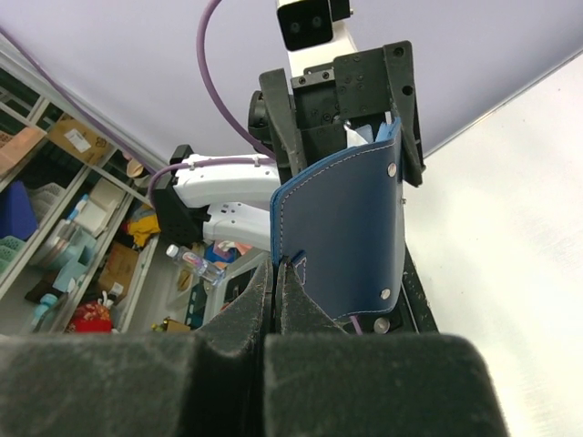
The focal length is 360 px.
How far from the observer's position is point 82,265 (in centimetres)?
206.1

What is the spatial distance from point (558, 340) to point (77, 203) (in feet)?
8.366

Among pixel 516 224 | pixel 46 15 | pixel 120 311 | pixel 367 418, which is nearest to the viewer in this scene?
pixel 367 418

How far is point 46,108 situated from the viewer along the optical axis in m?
2.185

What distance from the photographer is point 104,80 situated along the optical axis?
2.146 feet

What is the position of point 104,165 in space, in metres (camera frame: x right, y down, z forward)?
(-1.300, -0.379, 2.433)

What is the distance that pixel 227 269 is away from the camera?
3.512 feet

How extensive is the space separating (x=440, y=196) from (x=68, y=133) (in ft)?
7.293

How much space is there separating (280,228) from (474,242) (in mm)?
504

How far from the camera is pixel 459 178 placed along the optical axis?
648 millimetres

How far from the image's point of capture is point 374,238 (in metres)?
0.178

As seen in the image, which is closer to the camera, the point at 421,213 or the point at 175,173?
the point at 175,173

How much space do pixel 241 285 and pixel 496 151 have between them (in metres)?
0.655

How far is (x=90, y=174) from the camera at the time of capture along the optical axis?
2488 millimetres

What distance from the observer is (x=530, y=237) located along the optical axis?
0.498 meters

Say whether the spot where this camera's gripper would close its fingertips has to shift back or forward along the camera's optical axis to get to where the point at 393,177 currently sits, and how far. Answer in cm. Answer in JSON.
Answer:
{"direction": "forward", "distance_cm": 2.4}

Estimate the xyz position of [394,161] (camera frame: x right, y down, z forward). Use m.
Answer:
(0.049, -0.028, 0.172)

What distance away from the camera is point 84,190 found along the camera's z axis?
240.8 cm

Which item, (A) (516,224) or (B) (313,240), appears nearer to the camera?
(B) (313,240)

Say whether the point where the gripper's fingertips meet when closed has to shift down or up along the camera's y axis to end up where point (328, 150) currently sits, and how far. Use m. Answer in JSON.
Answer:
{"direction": "up", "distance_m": 0.078}

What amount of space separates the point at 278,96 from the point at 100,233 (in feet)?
7.769

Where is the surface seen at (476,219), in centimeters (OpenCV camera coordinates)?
(29.6, -0.1, 57.5)

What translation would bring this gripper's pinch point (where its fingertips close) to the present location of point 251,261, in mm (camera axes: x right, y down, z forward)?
(-111, 95, 846)

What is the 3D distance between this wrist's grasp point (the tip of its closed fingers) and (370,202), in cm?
5.3

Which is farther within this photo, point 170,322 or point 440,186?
point 170,322

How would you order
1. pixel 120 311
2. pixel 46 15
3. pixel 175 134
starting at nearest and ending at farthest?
pixel 46 15 < pixel 175 134 < pixel 120 311

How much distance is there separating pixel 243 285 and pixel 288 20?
73.8 cm
